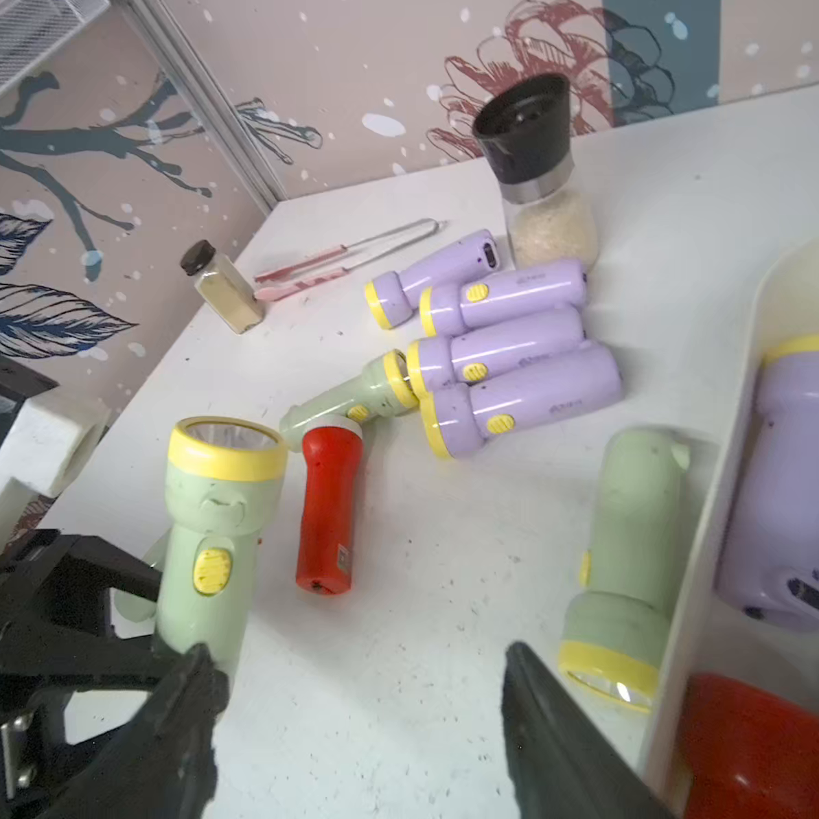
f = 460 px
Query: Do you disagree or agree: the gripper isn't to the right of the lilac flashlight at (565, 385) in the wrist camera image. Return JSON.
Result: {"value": "agree"}
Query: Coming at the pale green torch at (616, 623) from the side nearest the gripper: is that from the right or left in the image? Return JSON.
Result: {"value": "left"}
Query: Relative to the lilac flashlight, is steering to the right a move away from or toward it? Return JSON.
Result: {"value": "toward"}
